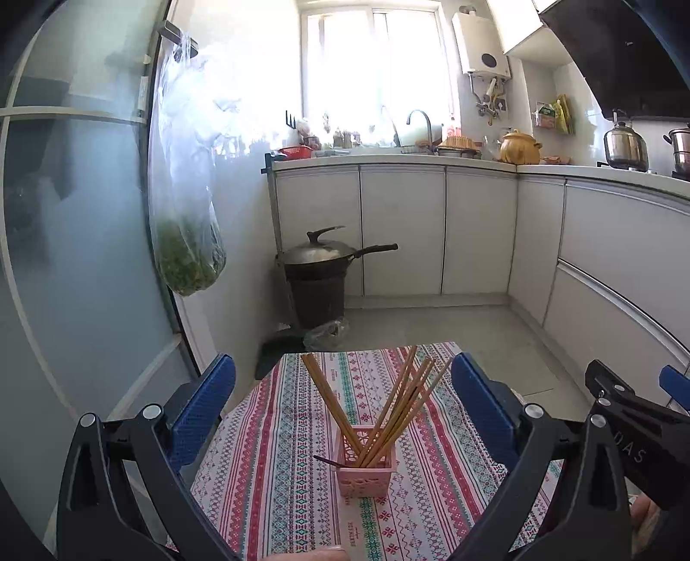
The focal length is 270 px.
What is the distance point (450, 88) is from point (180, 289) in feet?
6.58

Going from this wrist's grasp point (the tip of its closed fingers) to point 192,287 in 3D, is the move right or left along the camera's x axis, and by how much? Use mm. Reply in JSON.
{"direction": "left", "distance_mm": 184}

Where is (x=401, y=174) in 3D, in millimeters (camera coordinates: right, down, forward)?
(256, -489, 1122)

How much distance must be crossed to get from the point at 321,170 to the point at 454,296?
0.92m

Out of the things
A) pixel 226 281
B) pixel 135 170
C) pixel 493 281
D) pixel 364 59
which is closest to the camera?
pixel 135 170

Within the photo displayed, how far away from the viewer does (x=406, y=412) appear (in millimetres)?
292

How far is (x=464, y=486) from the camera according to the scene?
282mm

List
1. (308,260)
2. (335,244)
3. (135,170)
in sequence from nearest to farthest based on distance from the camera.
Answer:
(135,170)
(308,260)
(335,244)

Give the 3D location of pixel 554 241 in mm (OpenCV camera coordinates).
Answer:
(855, -165, 828)

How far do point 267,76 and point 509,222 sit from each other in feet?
4.57

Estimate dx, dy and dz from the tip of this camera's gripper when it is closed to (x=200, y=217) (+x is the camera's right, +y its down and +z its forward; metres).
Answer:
(-0.160, -0.106, 0.128)

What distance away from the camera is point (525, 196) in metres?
1.02

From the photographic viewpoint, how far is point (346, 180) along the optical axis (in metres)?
1.15

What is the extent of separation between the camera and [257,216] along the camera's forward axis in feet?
3.28

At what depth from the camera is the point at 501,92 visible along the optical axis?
4.095ft

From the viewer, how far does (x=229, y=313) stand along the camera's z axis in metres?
0.77

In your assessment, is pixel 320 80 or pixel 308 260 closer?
pixel 308 260

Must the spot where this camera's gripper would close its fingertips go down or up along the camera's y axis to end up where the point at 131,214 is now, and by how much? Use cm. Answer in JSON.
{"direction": "up", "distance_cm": 13.2}

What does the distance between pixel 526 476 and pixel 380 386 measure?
511 mm

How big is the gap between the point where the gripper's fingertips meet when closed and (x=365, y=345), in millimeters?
1009

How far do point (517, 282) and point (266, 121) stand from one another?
145.1 cm

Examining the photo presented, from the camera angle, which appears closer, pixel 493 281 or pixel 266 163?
pixel 266 163

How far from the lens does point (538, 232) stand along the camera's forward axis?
0.94 metres

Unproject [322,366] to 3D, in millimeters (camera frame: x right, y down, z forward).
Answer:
(-52, 195, 597)

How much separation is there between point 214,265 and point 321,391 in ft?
0.68

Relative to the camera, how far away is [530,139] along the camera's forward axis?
92.5cm

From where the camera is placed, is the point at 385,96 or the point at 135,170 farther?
the point at 385,96
